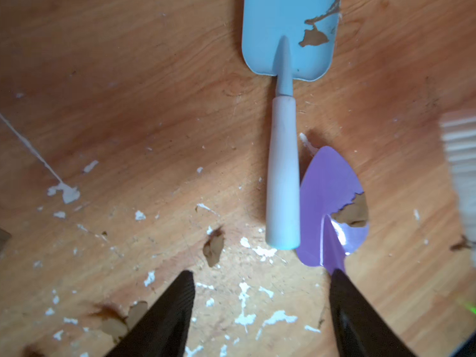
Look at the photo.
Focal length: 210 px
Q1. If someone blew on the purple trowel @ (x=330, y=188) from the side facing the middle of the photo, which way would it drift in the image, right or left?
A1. right

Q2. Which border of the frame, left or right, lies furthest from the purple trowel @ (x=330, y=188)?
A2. left

